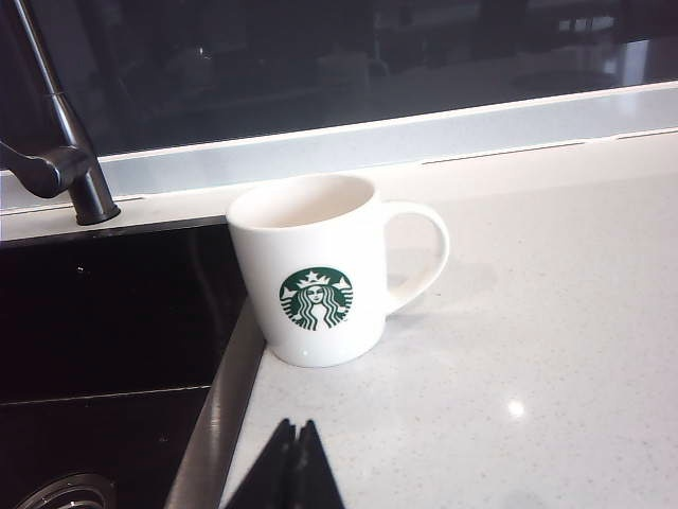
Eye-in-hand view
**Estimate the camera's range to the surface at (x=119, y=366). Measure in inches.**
17.8 in

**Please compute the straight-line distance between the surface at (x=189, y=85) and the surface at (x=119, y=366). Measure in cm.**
33.3 cm

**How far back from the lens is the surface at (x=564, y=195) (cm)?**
44.3 cm

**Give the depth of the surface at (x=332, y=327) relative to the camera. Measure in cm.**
26.5 cm

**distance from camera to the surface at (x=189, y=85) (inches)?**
22.8 in

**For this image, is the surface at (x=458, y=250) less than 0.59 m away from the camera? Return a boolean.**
true

